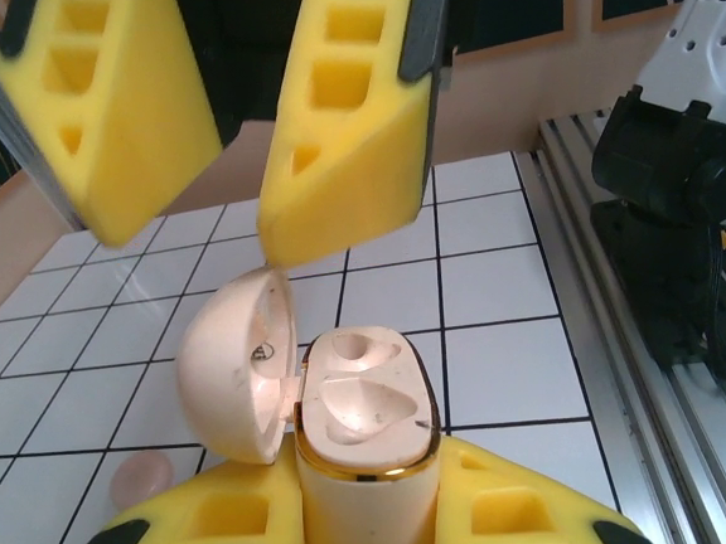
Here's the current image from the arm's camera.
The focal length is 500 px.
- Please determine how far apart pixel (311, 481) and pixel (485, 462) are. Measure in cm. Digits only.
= 2.8
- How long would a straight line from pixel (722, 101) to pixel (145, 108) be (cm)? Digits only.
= 33.9
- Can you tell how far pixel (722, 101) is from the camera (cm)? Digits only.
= 30.5
